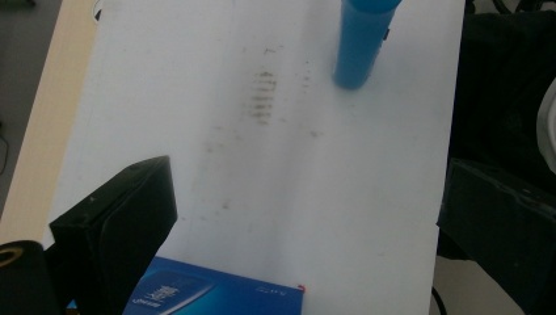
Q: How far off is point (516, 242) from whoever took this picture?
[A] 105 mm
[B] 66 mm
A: B
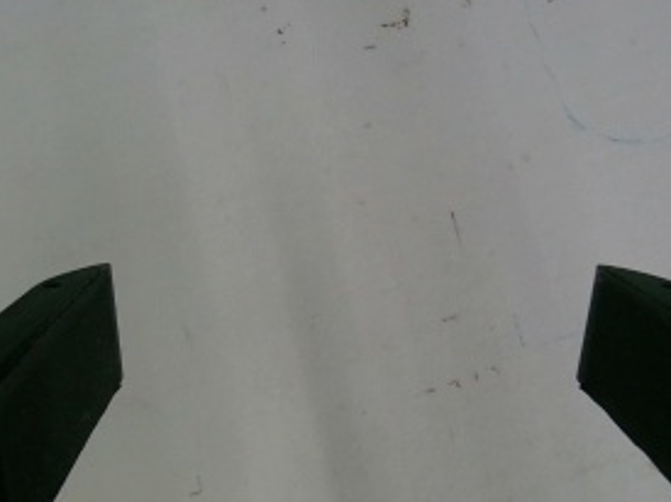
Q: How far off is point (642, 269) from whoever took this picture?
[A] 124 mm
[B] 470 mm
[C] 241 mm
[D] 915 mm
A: C
